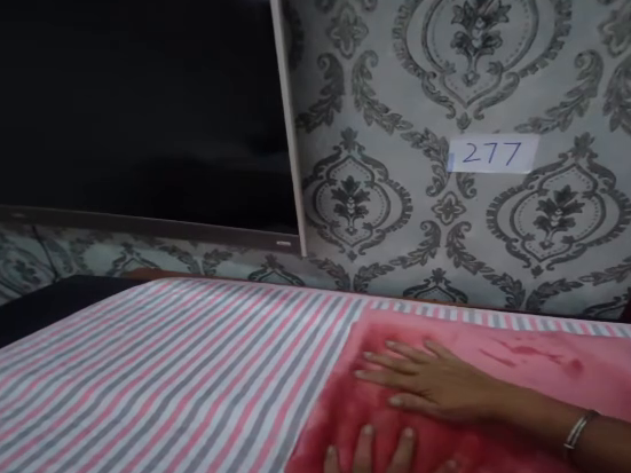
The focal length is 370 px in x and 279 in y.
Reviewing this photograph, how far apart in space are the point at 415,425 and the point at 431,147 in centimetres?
50.5

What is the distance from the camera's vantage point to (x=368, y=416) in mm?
362

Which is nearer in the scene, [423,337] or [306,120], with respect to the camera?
[423,337]

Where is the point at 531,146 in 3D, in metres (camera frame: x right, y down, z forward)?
(0.324, -0.177, 0.529)

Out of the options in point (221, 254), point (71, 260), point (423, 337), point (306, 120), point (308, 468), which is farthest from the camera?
point (71, 260)

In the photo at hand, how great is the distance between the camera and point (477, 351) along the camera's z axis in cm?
43.1

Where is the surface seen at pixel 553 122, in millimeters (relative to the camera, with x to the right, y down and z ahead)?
(340, -213, 506)

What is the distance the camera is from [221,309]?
685 millimetres

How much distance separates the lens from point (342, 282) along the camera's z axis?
782 mm

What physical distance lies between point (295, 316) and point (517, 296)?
0.431 meters

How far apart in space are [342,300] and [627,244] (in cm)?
51.4

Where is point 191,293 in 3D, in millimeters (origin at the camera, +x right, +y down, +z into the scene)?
(-237, 150, 755)

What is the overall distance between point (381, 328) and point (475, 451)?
211mm

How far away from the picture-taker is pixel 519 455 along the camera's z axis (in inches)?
11.04

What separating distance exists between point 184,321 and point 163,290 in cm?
14.3

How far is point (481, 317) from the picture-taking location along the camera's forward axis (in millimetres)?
588

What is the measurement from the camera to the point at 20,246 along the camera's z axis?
106.7cm

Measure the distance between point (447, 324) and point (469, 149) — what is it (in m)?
0.352

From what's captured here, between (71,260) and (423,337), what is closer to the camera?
(423,337)

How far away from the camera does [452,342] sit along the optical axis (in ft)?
1.480

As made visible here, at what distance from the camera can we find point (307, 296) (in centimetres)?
70.9

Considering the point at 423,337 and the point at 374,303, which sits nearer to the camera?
the point at 423,337

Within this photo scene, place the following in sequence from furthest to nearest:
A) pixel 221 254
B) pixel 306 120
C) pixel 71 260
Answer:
pixel 71 260
pixel 221 254
pixel 306 120
